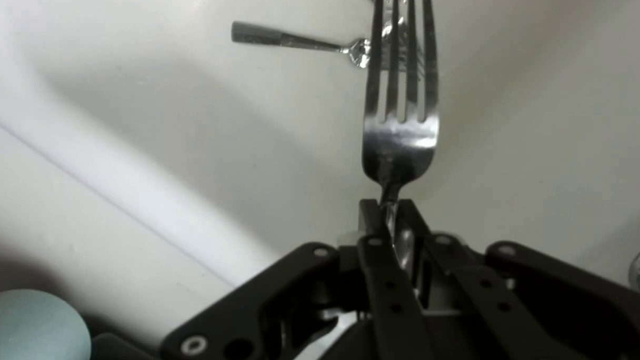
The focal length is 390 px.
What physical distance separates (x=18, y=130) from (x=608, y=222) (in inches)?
15.26

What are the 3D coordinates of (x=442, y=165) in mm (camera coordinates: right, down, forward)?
(131, -16, 414)

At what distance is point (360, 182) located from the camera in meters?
0.43

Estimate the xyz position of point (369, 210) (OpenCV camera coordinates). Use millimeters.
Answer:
(20, 12, 155)

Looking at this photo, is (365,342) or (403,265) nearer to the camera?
(365,342)

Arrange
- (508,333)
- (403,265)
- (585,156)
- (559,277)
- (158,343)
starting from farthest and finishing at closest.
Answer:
(158,343), (585,156), (403,265), (559,277), (508,333)

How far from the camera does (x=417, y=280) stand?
13.6 cm

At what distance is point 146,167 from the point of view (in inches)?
9.89

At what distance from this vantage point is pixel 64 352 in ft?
0.84

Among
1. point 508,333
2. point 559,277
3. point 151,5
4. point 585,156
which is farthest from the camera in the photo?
point 151,5

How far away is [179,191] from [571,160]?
0.962 feet

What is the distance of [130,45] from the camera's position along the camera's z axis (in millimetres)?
327

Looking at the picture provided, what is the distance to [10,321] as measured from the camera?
0.791 ft

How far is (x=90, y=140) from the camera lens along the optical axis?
0.803 feet

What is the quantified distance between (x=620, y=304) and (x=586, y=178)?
0.729ft

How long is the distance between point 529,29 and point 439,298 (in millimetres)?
357

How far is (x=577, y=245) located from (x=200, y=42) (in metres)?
0.37

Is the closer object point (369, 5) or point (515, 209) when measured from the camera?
point (515, 209)

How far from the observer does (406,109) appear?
15.3cm

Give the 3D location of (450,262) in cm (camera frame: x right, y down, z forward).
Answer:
(3.9, 2.4, 11.4)

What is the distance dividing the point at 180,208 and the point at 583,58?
14.48 inches

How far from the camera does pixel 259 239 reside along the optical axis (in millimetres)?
270

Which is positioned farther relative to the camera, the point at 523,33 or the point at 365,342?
the point at 523,33
